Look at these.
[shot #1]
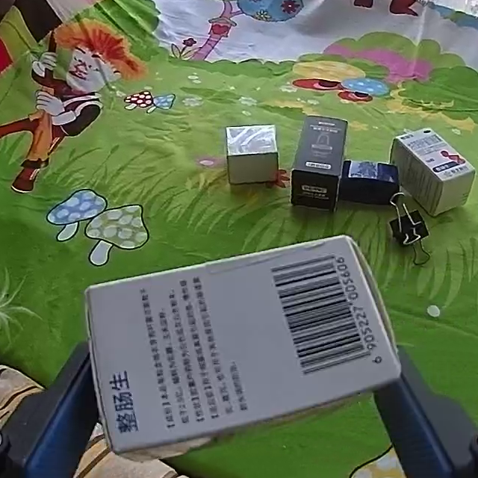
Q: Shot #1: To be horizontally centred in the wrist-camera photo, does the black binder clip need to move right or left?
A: Left
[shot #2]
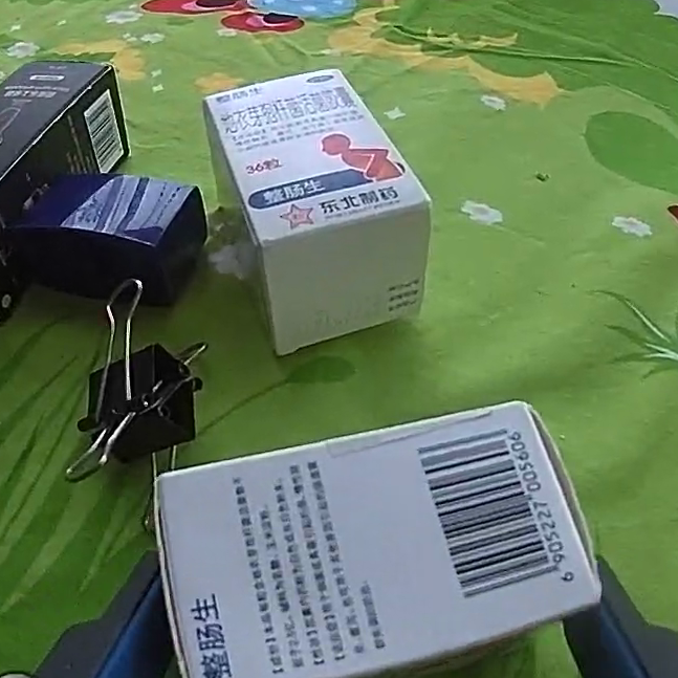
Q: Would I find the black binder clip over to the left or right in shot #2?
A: Left
